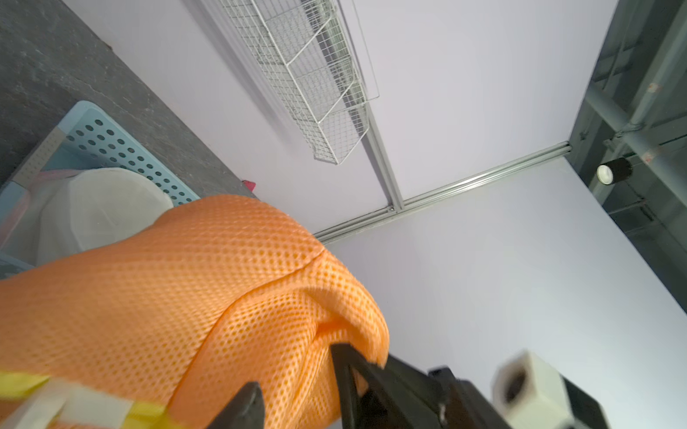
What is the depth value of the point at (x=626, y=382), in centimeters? 61.1
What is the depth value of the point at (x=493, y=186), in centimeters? 96.3
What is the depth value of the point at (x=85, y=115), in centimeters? 38.0
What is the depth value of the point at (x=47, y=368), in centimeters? 12.8
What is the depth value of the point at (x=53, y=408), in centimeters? 12.6
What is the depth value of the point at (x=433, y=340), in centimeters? 79.3
